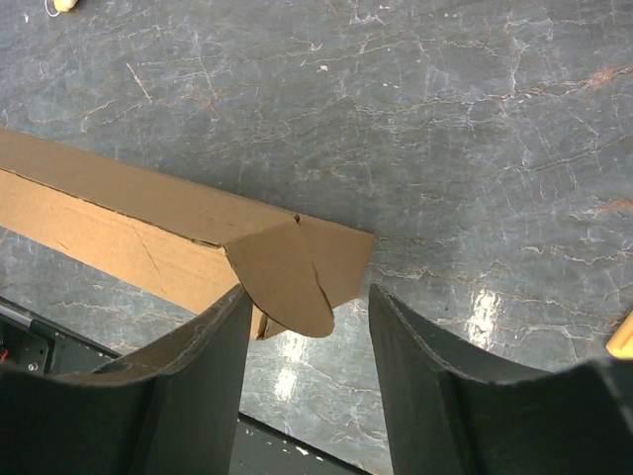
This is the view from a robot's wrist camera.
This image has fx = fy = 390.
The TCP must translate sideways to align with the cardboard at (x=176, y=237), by 2.3in to the left.
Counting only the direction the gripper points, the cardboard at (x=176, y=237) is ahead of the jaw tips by 1.2in.
